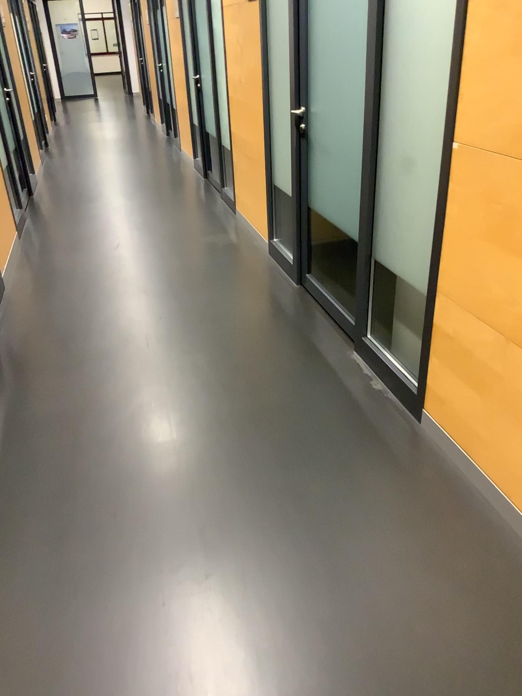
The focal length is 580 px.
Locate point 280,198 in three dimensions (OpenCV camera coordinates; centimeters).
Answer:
(13, -90, 367)

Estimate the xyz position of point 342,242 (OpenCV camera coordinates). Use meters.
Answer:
(0.55, -0.66, 3.86)

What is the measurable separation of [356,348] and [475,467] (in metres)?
0.99

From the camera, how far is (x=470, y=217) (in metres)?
1.75

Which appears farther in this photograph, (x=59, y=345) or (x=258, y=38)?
(x=258, y=38)

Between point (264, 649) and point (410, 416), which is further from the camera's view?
point (410, 416)

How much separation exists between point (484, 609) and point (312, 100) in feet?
8.22

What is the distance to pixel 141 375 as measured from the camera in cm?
272

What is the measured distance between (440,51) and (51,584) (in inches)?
77.9

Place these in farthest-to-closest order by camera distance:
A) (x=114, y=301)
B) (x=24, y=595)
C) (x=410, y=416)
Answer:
(x=114, y=301), (x=410, y=416), (x=24, y=595)

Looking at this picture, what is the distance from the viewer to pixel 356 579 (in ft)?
5.46

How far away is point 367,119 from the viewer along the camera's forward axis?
233 centimetres

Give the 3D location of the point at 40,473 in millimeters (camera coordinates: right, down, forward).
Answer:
(-810, 491, 2135)

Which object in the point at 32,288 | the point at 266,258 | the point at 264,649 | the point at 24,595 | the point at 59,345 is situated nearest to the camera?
the point at 264,649

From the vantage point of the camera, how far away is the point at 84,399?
256 centimetres

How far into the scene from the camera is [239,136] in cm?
439

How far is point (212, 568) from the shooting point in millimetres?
1720

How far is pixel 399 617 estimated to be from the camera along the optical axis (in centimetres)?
155

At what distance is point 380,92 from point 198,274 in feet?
6.15

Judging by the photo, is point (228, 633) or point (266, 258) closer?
point (228, 633)

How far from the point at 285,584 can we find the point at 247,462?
22.0 inches

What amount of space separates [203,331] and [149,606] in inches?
65.7

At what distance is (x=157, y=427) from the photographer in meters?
2.36
